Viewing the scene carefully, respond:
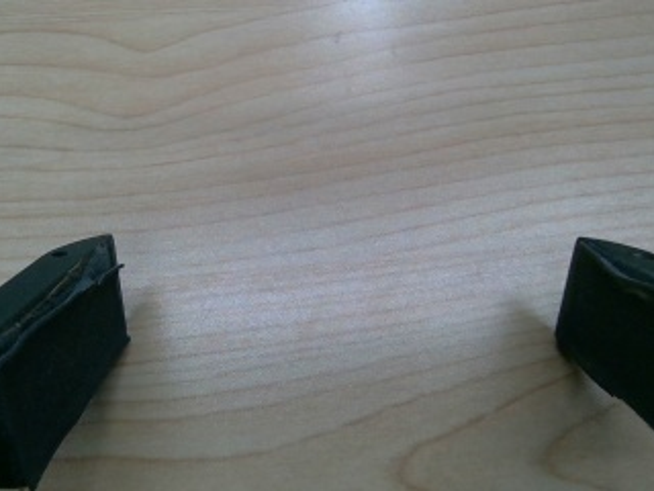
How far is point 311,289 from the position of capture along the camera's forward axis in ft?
0.341

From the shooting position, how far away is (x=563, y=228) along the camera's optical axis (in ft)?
0.374

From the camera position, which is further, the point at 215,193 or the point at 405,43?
the point at 405,43

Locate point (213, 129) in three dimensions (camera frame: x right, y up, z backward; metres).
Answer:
(-0.031, 0.032, -0.120)

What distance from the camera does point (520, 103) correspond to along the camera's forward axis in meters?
0.130

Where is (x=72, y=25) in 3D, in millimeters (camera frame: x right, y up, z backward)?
(-80, 70, -134)

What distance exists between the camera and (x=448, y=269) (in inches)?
4.25

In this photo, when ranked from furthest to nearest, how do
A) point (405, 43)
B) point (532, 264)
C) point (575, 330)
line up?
point (405, 43) → point (532, 264) → point (575, 330)

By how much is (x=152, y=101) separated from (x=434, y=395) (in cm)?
10.7

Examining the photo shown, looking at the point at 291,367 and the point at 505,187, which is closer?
the point at 291,367

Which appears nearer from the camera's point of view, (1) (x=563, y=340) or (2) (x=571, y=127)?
(1) (x=563, y=340)

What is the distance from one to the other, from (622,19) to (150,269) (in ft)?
0.524

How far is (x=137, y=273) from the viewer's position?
103 mm

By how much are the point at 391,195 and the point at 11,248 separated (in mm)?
96

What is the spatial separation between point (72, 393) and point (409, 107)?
4.22 inches

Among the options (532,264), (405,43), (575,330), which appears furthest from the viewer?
(405,43)

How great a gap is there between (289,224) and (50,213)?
0.061m

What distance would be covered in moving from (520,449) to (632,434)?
0.87 inches

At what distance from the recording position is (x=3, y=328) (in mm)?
54

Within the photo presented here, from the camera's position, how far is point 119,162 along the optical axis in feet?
0.376

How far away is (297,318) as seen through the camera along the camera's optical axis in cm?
10.1

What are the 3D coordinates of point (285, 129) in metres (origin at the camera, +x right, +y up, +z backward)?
(-0.012, 0.032, -0.122)

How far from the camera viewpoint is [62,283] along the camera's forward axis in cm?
6.5
